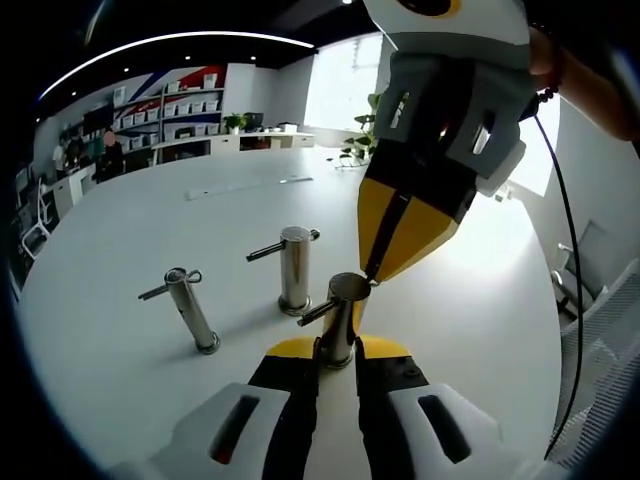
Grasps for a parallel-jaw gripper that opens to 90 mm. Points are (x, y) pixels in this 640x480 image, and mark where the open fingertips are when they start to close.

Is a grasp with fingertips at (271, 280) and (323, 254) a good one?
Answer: No

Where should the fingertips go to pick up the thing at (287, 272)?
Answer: [[224, 286], [338, 264]]

